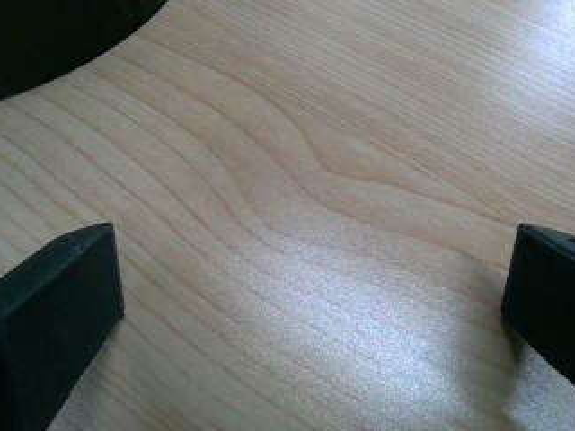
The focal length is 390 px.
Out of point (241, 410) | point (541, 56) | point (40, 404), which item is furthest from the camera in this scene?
point (541, 56)

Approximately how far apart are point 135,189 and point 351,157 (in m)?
0.06

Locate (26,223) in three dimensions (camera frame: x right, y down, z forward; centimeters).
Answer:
(-7.4, 0.2, 10.7)

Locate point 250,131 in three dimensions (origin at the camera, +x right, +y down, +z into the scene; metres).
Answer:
(-0.012, -0.026, 0.122)

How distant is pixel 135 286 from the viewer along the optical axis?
0.10 metres

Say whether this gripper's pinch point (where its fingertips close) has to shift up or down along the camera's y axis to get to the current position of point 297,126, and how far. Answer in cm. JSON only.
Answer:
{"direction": "up", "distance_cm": 3.6}

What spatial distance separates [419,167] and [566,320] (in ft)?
0.19

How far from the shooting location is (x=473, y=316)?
98mm

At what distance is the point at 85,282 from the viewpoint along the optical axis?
7.1 centimetres

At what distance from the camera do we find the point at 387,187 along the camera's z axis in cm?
11.4

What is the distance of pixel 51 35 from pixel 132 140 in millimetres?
42

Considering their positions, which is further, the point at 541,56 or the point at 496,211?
the point at 541,56

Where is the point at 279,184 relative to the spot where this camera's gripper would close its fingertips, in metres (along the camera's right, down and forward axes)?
(-0.008, -0.018, 0.001)

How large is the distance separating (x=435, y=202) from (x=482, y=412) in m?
0.05

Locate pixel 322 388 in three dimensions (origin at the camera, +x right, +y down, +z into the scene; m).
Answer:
(0.008, 0.040, 0.090)

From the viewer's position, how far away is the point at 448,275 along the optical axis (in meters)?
0.10

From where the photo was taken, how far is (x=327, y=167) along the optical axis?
11.7 cm

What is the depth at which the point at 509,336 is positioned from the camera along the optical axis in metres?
0.10

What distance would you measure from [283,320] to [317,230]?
0.03 meters

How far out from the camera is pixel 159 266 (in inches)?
4.02

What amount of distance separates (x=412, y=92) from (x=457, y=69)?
20 millimetres

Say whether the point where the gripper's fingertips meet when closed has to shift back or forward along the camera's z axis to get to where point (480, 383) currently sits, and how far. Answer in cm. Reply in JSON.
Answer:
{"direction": "back", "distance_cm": 2.1}

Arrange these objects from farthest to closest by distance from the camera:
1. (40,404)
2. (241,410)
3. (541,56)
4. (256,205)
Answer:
(541,56)
(256,205)
(241,410)
(40,404)

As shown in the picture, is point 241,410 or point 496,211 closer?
point 241,410

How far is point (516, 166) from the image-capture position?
0.12 metres

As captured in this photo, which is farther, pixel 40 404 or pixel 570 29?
pixel 570 29

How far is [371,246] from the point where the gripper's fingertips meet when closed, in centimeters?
1.8
